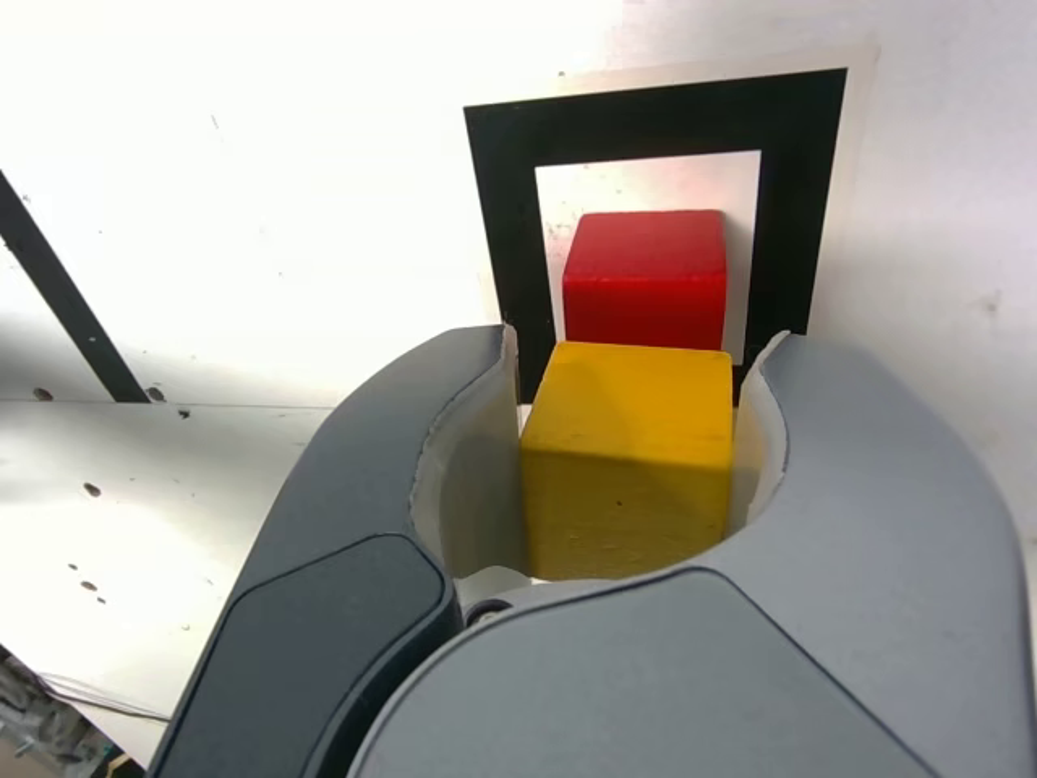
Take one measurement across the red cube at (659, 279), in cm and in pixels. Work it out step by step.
Real span ~ 4.0 cm
Opposite edges: (563, 279), (728, 279)
Span in the image = 728 - 563 = 165 px
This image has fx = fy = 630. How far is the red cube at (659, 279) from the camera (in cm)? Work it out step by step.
Depth = focal length * real span / span in the image = 630 * 4.0 / 165 = 15.3 cm
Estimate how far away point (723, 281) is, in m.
0.151
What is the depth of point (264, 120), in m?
0.189
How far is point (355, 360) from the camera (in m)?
0.241
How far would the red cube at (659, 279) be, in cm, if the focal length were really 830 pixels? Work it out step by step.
Depth = focal length * real span / span in the image = 830 * 4.0 / 165 = 20.1 cm
